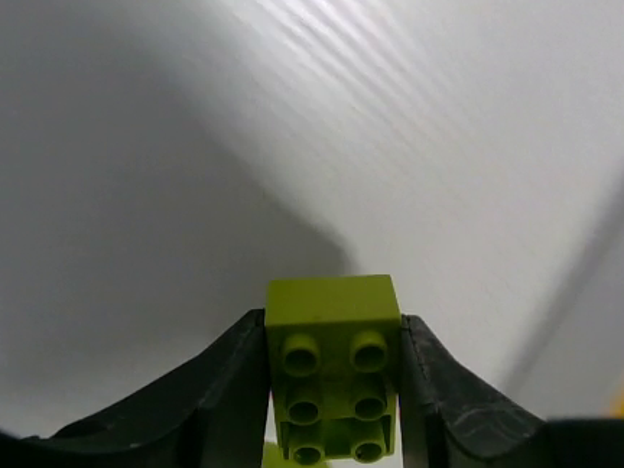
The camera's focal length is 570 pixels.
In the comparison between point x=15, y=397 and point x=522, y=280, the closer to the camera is point x=15, y=397.
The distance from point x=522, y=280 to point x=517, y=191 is 3.6cm.
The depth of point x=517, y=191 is 17.4cm.
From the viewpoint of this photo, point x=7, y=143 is 12.8cm away.
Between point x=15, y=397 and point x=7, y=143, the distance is 7.2cm.
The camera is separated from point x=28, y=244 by 13.9cm.
